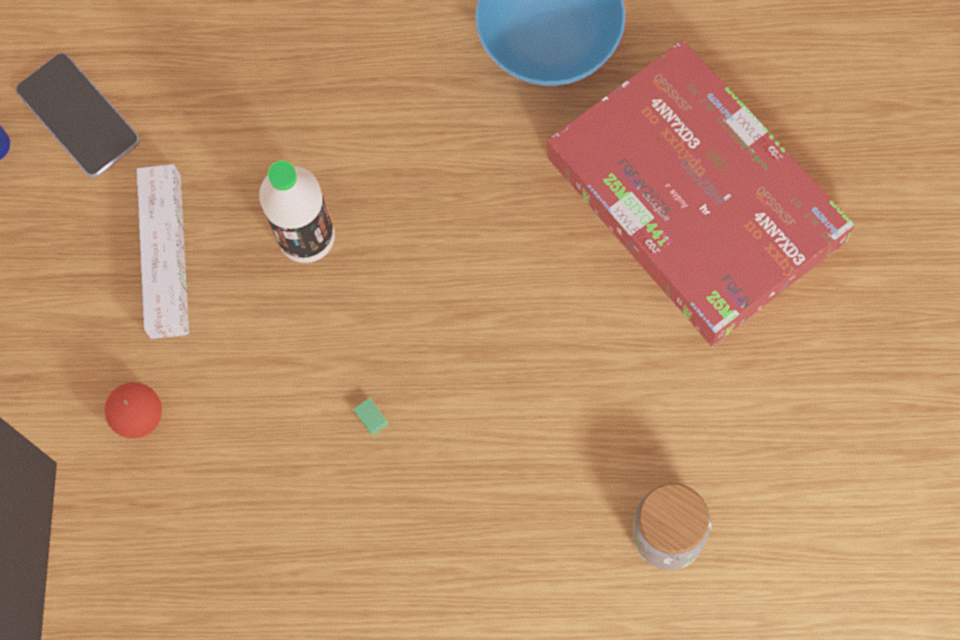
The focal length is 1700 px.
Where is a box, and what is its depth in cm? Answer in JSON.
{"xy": [698, 191], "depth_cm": 192.9}
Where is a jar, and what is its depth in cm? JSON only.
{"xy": [671, 526], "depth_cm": 177.2}
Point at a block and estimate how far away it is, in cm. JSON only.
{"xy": [370, 416], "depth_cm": 190.5}
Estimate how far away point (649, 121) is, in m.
1.958
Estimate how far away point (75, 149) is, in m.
2.028
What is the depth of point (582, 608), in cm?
184.6
